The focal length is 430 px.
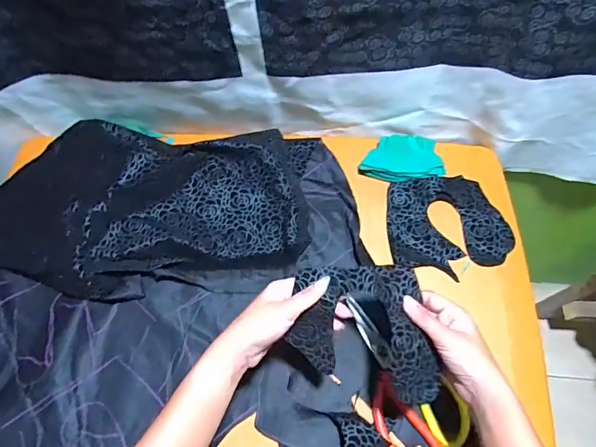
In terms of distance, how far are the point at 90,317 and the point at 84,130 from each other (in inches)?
9.95

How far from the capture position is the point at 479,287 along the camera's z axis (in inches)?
22.63

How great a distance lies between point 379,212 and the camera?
613 millimetres

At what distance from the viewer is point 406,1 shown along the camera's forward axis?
0.44 meters

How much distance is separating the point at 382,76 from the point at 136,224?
37.6cm

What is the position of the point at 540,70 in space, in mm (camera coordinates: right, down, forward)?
(283, -179, 501)

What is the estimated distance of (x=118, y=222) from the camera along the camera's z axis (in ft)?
1.82

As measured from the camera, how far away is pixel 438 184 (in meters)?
0.61

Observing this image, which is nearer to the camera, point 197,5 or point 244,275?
point 197,5

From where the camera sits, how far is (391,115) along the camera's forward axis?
62.2 cm

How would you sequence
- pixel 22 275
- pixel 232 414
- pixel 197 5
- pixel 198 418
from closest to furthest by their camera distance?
pixel 198 418 → pixel 197 5 → pixel 232 414 → pixel 22 275

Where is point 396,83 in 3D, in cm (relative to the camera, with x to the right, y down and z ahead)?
(13.1, -18.7, 57.2)

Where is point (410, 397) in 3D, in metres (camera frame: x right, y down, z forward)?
(0.109, 0.168, 0.413)

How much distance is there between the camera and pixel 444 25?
1.556ft

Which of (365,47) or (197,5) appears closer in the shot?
(197,5)

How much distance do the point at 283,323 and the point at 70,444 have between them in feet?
0.97

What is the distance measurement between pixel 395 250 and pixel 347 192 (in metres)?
0.10

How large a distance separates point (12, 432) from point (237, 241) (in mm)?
336

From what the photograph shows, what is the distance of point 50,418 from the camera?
0.48 m

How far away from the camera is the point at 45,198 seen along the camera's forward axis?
1.924 feet

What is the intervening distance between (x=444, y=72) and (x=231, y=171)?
12.32 inches

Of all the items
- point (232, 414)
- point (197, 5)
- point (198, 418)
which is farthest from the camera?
point (232, 414)
